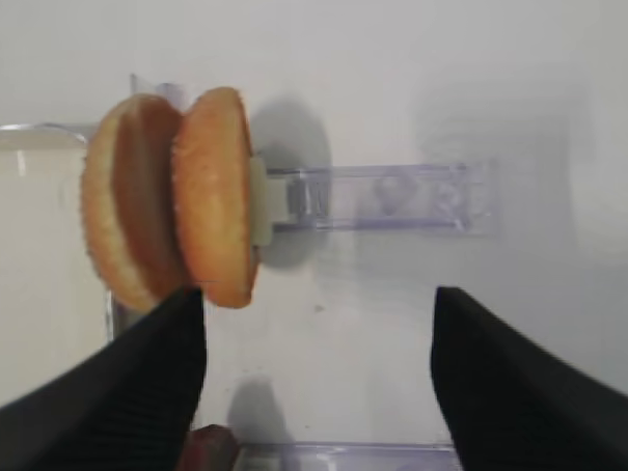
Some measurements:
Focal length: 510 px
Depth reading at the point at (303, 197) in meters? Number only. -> 0.267
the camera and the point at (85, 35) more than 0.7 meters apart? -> no
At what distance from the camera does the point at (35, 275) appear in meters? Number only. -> 0.284
